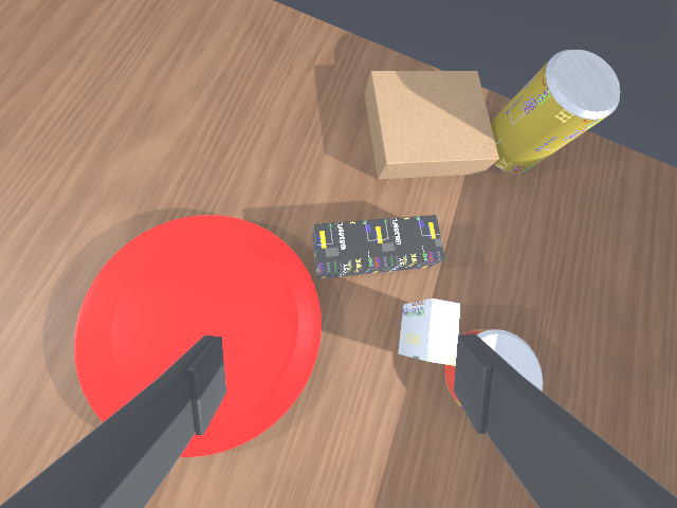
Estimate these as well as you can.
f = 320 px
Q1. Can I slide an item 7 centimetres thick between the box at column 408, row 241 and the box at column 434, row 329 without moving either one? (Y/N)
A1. N

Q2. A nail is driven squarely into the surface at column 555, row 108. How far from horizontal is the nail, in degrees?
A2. 1

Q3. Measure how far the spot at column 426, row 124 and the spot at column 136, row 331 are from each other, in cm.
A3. 35

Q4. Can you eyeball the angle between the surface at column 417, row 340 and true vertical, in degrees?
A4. 0

